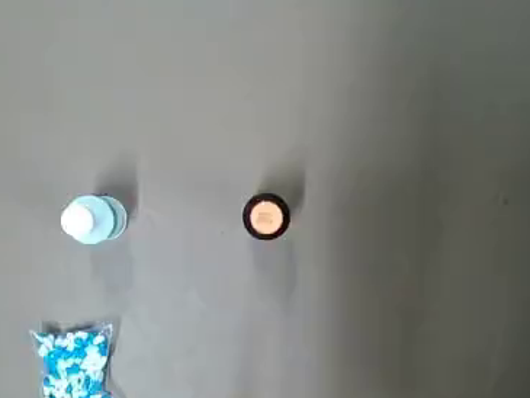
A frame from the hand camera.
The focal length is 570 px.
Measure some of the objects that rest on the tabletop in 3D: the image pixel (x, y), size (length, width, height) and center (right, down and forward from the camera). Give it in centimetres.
- white bottle: [90, 220], [4.5, 3.7, 10.2], [-16.1, 1.9, 55.0] cm

